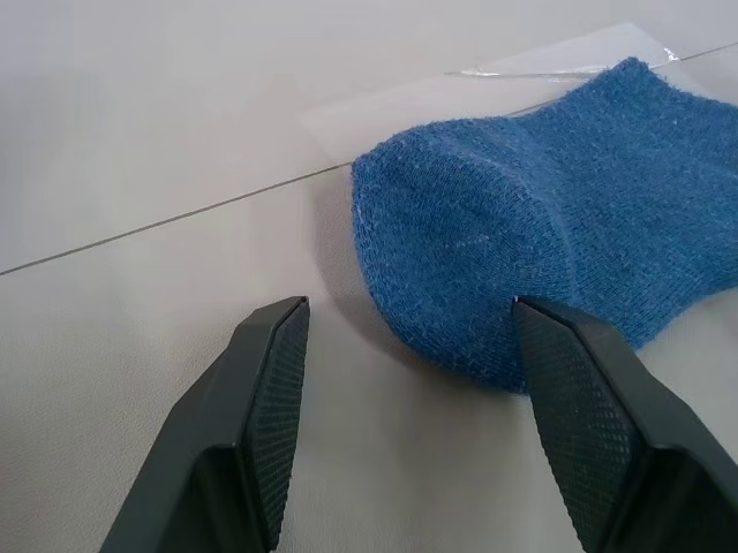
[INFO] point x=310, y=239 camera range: 119 millimeters
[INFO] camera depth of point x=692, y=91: 163 millimeters
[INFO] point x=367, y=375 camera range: 100 millimeters
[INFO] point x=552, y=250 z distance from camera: 104 millimeters
